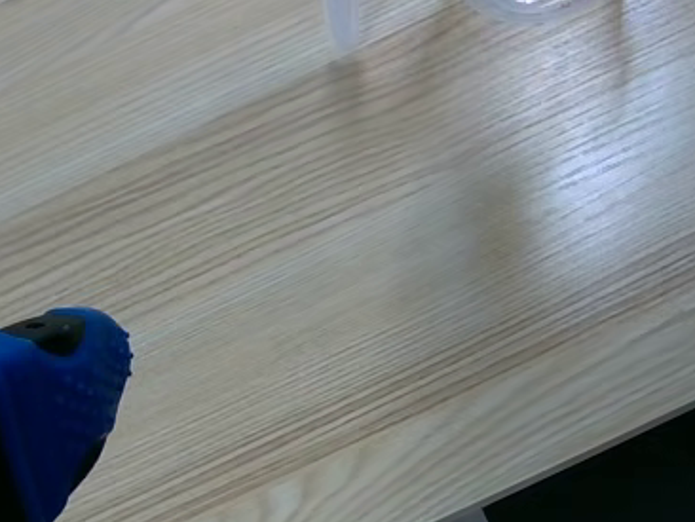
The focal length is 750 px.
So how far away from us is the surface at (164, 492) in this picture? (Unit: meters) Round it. About 0.27 meters.
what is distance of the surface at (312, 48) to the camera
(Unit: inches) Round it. About 14 inches.
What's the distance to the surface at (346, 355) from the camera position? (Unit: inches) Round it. About 11 inches.
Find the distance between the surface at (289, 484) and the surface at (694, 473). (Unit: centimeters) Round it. About 30 centimeters.
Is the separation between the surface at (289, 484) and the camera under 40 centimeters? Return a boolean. True
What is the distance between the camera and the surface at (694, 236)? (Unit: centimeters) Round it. About 27 centimeters.
